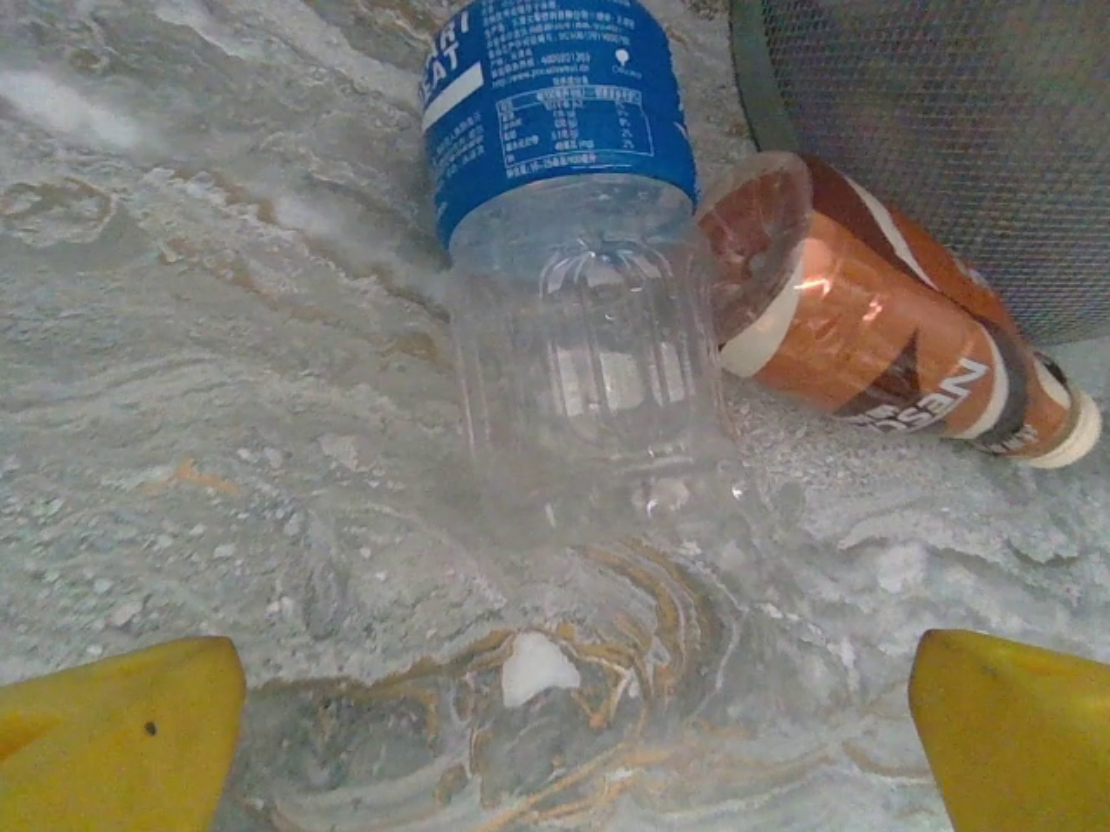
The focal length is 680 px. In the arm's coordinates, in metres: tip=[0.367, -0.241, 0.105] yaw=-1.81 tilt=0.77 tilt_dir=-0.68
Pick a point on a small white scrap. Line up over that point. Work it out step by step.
Small white scrap: pixel (538, 668)
Spot straight below the gripper: (440, 631)
Error right in the image ~ 0.026 m
Error up in the image ~ -0.010 m
Image right, in the arm's axes = (cos(yaw), sin(yaw)) = (cos(-1.81), sin(-1.81)) = (-0.237, -0.972)
Image up, in the arm's axes = (-sin(yaw), cos(yaw)) = (0.972, -0.237)
Move = error right * image right + error up * image up = 0.026 * (-0.237, -0.972) + (-0.010) * (0.972, -0.237) = (-0.016, -0.023) m
Target = tip + move = (0.367, -0.241) + (-0.016, -0.023) = (0.351, -0.264) m
Distance to move = sqrt((-0.016)**2 + (-0.023)**2) = 0.028 m
Lined up before the move (within 0.02 m)? 0.028 >= 0.02, so no
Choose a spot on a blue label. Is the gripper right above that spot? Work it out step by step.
Blue label: pixel (538, 87)
Spot straight below the gripper: (440, 631)
Error right in the image ~ 0.003 m
Error up in the image ~ 0.112 m
Image right, in the arm's axes = (cos(yaw), sin(yaw)) = (cos(-1.81), sin(-1.81)) = (-0.237, -0.972)
Image up, in the arm's axes = (-sin(yaw), cos(yaw)) = (0.972, -0.237)
Move = error right * image right + error up * image up = 0.003 * (-0.237, -0.972) + 0.112 * (0.972, -0.237) = (0.108, -0.029) m
Target = tip + move = (0.367, -0.241) + (0.108, -0.029) = (0.475, -0.270) m
Distance to move = sqrt(0.108**2 + (-0.029)**2) = 0.112 m
Lined up (within 0.02 m)? 0.112 >= 0.02, so no
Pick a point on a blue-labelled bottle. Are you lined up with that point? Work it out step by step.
Blue-labelled bottle: pixel (561, 156)
Spot straight below the gripper: (440, 631)
Error right in the image ~ 0.007 m
Error up in the image ~ 0.096 m
Image right, in the arm's axes = (cos(yaw), sin(yaw)) = (cos(-1.81), sin(-1.81)) = (-0.237, -0.972)
Image up, in the arm's axes = (-sin(yaw), cos(yaw)) = (0.972, -0.237)
Move = error right * image right + error up * image up = 0.007 * (-0.237, -0.972) + 0.096 * (0.972, -0.237) = (0.092, -0.030) m
Target = tip + move = (0.367, -0.241) + (0.092, -0.030) = (0.459, -0.271) m
Distance to move = sqrt(0.092**2 + (-0.030)**2) = 0.097 m
Lined up (within 0.02 m)? 0.097 >= 0.02, so no
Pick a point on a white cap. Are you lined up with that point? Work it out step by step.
White cap: pixel (1065, 458)
Spot straight below the gripper: (440, 631)
Error right in the image ~ 0.212 m
Error up in the image ~ 0.053 m
Image right, in the arm's axes = (cos(yaw), sin(yaw)) = (cos(-1.81), sin(-1.81)) = (-0.237, -0.972)
Image up, in the arm's axes = (-sin(yaw), cos(yaw)) = (0.972, -0.237)
Move = error right * image right + error up * image up = 0.212 * (-0.237, -0.972) + 0.053 * (0.972, -0.237) = (0.001, -0.219) m
Target = tip + move = (0.367, -0.241) + (0.001, -0.219) = (0.368, -0.460) m
Distance to move = sqrt(0.001**2 + (-0.219)**2) = 0.219 m
Lined up (within 0.02 m)? 0.219 >= 0.02, so no
